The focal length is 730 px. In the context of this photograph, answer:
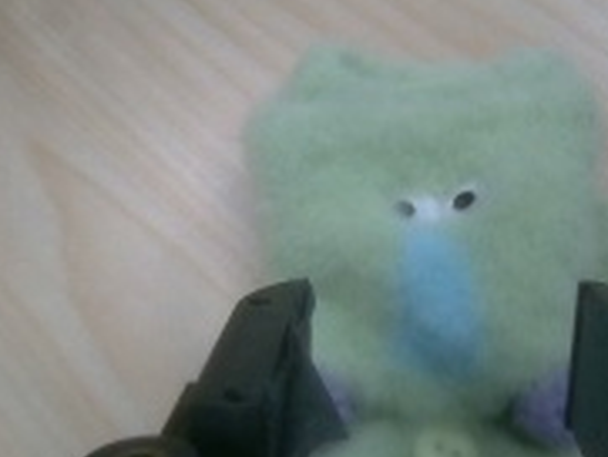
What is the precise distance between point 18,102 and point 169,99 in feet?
0.113

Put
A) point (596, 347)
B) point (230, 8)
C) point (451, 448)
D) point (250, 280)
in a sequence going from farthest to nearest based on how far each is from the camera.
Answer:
point (230, 8), point (250, 280), point (451, 448), point (596, 347)

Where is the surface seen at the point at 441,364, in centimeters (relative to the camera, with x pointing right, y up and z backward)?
(2.7, -2.7, -14.1)

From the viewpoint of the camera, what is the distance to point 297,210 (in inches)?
6.27

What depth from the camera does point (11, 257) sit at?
0.527ft

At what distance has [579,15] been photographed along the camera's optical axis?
185 millimetres

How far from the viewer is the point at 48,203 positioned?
166 mm

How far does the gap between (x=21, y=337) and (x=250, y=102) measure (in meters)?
0.072

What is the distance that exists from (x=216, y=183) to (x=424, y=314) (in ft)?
0.183

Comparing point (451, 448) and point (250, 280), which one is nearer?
point (451, 448)

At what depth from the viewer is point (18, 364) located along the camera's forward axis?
0.150 m

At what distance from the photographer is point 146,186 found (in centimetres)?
16.7

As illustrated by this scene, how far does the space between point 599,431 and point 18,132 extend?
142 mm

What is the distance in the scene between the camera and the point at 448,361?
0.141 metres

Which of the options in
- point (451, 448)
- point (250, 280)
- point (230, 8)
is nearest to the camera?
point (451, 448)

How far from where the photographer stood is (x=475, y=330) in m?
0.141

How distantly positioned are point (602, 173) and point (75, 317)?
0.121 meters

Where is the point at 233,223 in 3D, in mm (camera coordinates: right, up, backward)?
(-15, 1, -162)

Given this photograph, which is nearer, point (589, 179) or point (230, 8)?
point (589, 179)

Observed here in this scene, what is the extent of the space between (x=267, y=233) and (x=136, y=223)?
2.9 centimetres

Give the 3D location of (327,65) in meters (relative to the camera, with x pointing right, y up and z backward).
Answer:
(0.006, 0.039, -0.178)

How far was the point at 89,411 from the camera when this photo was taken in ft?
0.476

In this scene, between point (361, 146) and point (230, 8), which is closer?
point (361, 146)
